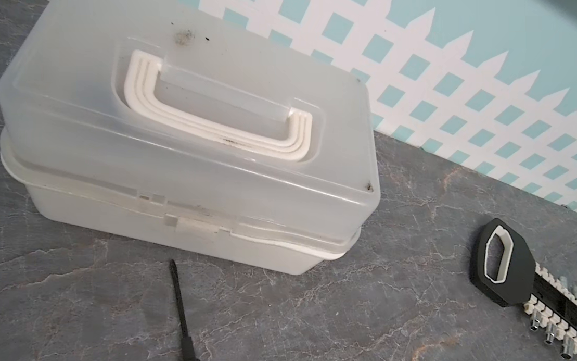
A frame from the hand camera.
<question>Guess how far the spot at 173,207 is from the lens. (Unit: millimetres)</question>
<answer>247 mm</answer>
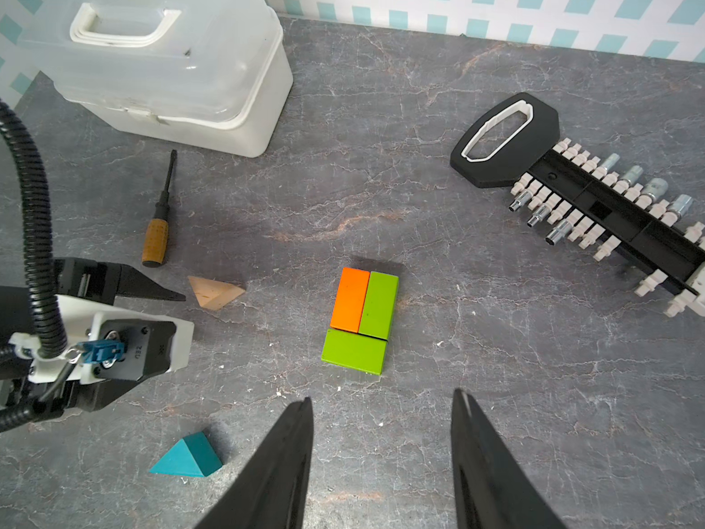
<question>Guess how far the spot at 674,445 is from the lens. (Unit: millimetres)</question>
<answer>259 mm</answer>
